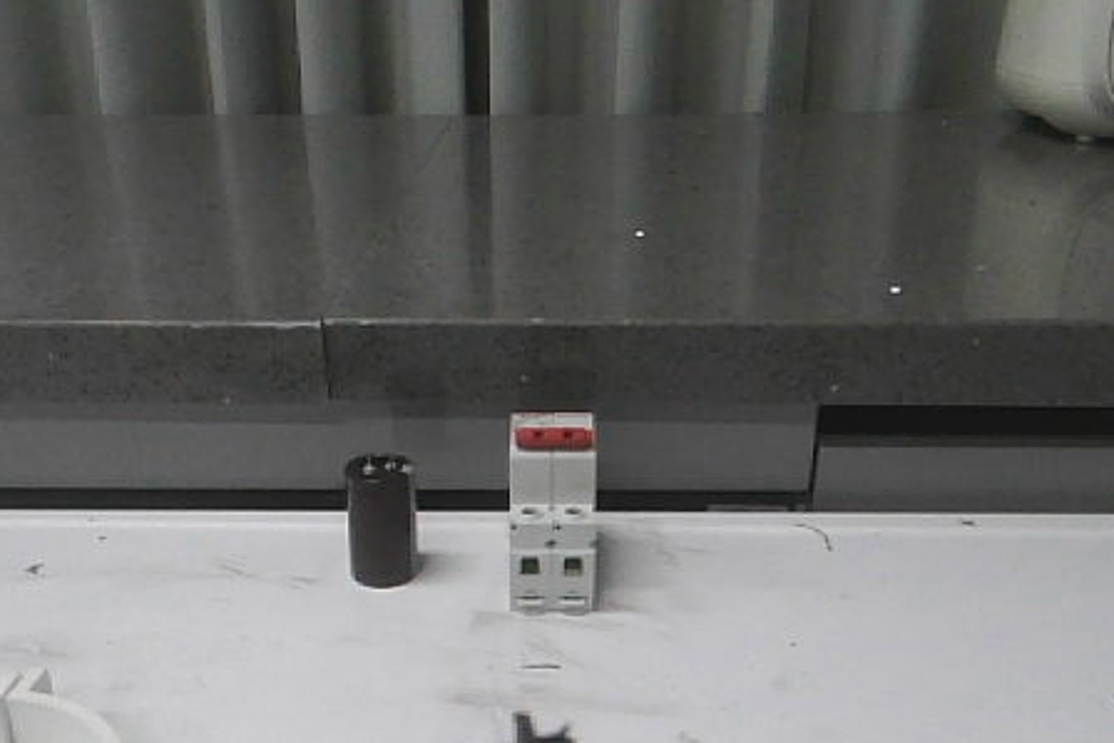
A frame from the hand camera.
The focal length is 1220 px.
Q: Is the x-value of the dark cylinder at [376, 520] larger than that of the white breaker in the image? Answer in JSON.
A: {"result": "no"}
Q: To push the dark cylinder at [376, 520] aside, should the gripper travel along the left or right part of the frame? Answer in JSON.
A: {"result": "left"}
